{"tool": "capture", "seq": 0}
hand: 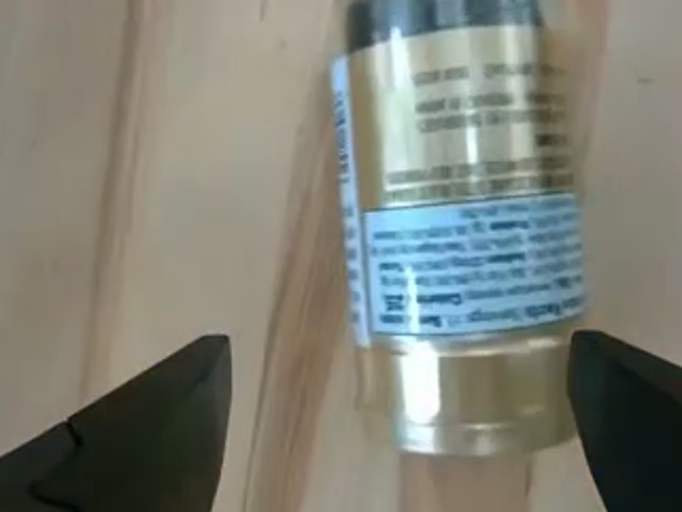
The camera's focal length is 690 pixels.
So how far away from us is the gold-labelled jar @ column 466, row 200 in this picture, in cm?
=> 14.8 centimeters.
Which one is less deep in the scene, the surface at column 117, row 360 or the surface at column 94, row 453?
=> The surface at column 94, row 453.
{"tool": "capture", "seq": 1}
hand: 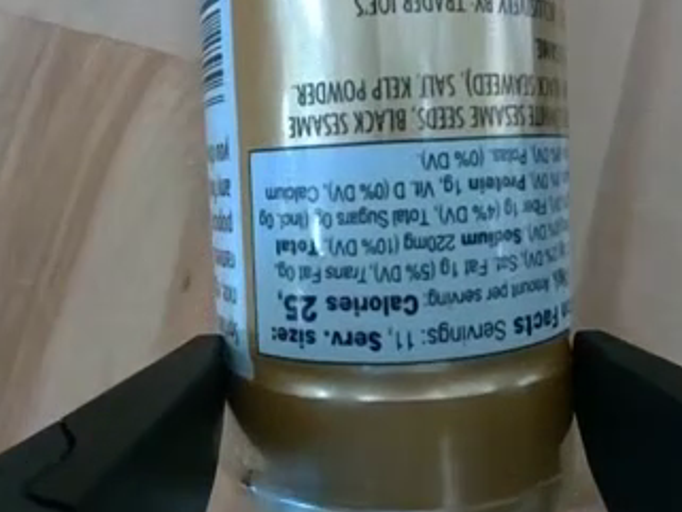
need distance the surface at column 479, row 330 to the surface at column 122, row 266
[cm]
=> 7.8 centimeters.
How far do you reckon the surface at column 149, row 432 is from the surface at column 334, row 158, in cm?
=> 4.1 centimeters.
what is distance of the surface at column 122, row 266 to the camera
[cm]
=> 13.9 centimeters.
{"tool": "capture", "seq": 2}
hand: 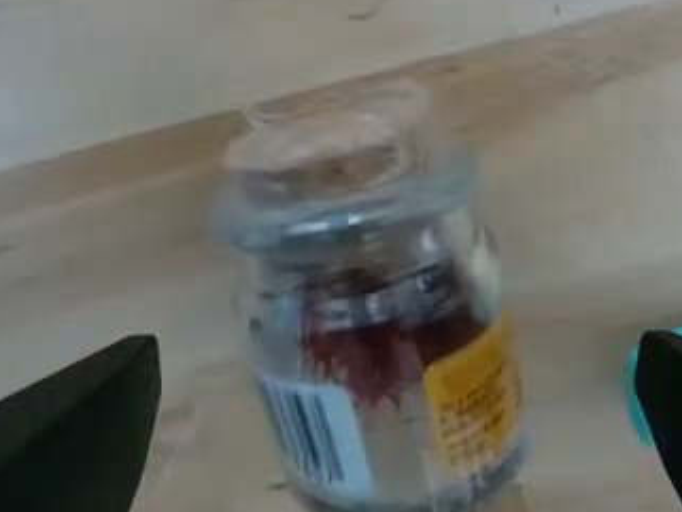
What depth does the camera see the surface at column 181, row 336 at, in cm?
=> 13.5 centimeters.
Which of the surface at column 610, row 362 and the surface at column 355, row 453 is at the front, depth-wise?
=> The surface at column 355, row 453.
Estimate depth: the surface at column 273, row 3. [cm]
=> 10.9 centimeters.
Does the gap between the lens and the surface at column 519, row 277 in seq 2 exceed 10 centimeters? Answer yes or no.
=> Yes.
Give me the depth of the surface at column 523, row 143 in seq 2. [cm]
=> 11.7 centimeters.
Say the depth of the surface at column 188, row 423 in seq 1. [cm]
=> 8.7 centimeters.
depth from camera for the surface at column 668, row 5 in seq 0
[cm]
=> 20.1 centimeters.
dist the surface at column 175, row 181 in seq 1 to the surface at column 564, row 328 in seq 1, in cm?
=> 8.0 centimeters.
